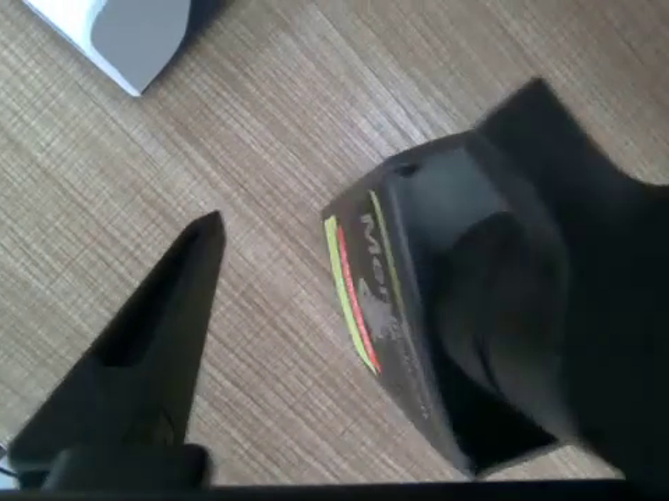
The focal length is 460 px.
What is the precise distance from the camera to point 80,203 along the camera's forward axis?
164 mm

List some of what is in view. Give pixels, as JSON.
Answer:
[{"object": "bottle", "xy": [418, 301]}]

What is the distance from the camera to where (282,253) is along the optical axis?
0.561 ft

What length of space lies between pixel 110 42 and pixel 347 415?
15.6cm

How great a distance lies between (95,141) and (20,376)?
9.0 cm

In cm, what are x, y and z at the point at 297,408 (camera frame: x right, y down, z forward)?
(-1.4, 6.1, 17.5)

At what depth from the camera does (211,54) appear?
16.4 cm

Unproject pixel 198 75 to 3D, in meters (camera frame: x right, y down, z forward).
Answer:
(-0.049, -0.063, 0.164)

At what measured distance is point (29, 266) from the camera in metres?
0.164

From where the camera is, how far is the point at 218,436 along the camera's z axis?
17.4cm

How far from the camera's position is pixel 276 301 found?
0.564 ft

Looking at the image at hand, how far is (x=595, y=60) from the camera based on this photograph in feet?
0.574

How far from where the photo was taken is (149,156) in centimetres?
16.5

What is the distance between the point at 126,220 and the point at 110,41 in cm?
6.0

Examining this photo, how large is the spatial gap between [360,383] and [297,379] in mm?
24
